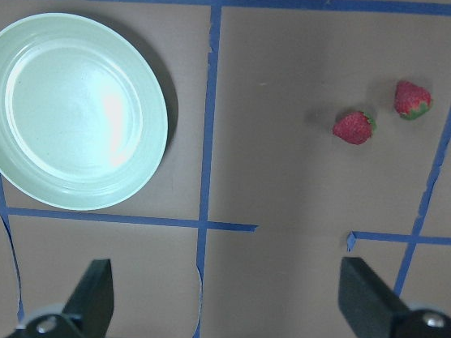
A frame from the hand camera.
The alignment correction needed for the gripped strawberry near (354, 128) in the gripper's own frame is 5.1 in right and 1.6 in up.
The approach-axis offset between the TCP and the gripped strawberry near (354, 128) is 8.2 in.
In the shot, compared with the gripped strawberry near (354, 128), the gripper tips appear lower.
